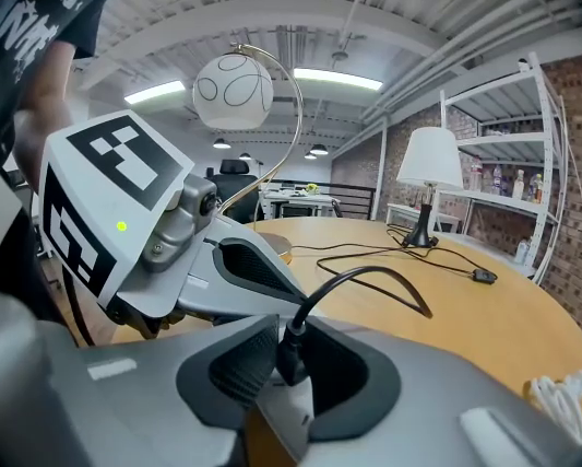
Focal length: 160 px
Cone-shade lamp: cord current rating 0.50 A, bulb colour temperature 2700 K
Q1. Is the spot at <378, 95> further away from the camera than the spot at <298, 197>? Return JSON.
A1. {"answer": true}

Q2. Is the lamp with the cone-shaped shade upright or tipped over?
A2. Upright

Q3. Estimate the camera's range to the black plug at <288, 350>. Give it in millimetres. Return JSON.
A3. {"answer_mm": 89}

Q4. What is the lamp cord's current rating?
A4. 0.50 A

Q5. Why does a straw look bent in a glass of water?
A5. Light refracts, or changes direction, as it passes between water and air.

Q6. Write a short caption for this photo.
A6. A robotic gripper holds a black cable above a round table with two lamps.

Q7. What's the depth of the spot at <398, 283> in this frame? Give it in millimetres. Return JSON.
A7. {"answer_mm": 237}

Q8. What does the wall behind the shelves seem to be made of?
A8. It seems to be made of brick.

